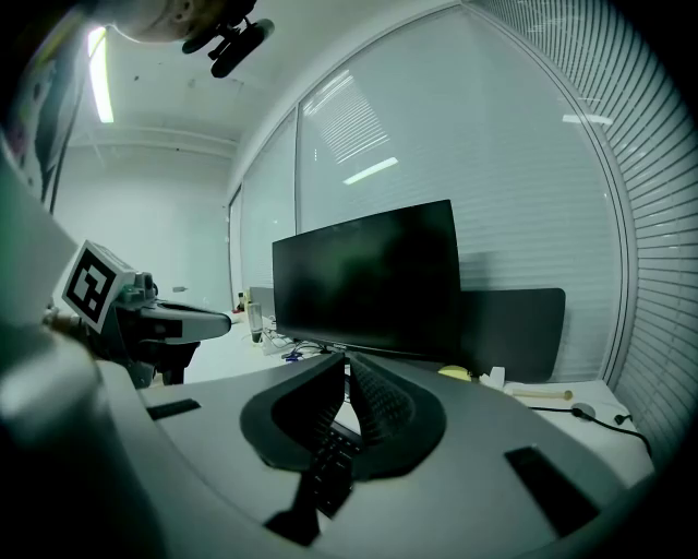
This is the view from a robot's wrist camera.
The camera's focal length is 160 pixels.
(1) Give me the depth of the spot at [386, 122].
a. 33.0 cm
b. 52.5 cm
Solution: b. 52.5 cm
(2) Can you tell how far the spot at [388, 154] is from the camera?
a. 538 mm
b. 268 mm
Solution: a. 538 mm
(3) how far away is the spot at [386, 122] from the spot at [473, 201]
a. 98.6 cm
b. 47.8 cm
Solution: b. 47.8 cm
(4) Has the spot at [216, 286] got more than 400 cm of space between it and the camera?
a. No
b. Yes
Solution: a. No
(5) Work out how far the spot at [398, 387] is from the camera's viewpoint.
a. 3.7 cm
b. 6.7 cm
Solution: b. 6.7 cm
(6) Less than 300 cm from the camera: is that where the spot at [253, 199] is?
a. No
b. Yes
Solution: b. Yes
